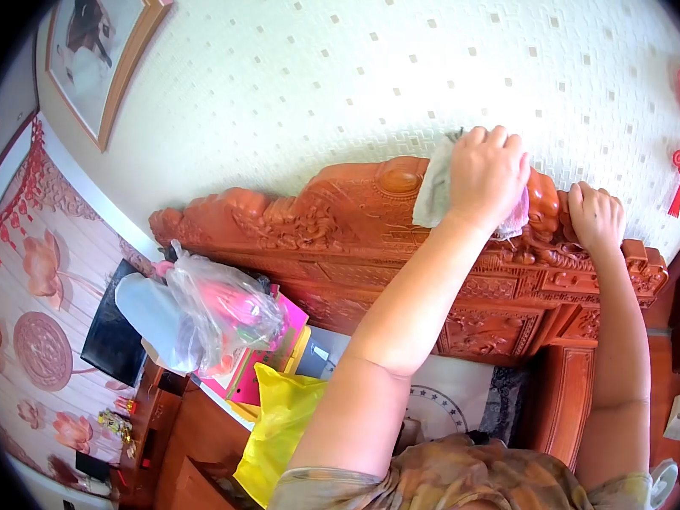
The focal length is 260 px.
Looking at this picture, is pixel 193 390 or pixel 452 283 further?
pixel 193 390

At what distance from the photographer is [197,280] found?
0.744 meters

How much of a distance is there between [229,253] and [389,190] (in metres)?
0.662

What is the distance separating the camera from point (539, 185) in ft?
0.785

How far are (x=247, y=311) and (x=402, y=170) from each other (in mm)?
548

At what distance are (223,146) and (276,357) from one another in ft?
2.146

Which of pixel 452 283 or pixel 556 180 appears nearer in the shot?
pixel 452 283

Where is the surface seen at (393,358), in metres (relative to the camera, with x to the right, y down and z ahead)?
(0.052, 0.102, 0.241)

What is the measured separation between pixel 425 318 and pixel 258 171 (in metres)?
0.515

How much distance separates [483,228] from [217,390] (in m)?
0.821

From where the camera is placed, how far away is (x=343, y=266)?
0.575m

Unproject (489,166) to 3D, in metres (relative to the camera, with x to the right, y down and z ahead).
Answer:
(0.140, -0.086, 0.209)

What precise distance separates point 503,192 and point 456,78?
17.1 centimetres

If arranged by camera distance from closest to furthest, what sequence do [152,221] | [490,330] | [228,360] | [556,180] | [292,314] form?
[556,180]
[490,330]
[228,360]
[292,314]
[152,221]

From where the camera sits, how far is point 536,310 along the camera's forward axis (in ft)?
1.366

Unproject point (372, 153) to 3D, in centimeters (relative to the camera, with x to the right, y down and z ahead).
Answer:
(5.2, -17.3, 42.0)

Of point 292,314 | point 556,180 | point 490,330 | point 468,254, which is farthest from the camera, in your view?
point 292,314

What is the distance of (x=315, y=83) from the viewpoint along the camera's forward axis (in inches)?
13.39

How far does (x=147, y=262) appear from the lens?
1.964 metres

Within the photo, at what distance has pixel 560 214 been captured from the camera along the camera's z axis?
0.790ft

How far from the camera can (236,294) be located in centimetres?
69.0

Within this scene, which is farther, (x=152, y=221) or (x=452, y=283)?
(x=152, y=221)

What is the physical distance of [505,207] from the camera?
0.219 meters
